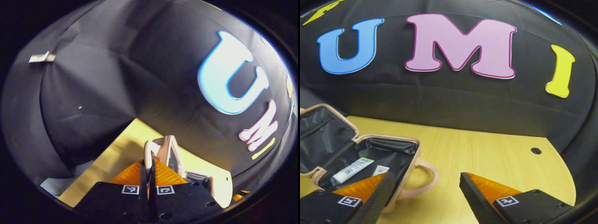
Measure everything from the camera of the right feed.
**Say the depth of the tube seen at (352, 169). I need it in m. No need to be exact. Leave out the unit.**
0.23

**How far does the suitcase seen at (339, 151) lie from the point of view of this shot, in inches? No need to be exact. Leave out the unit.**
10

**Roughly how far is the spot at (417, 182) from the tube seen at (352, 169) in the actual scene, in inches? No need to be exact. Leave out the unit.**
7

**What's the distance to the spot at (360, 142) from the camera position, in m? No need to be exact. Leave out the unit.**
0.33

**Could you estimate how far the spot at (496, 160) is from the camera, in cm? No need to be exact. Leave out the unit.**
44

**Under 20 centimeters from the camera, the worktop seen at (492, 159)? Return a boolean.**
False

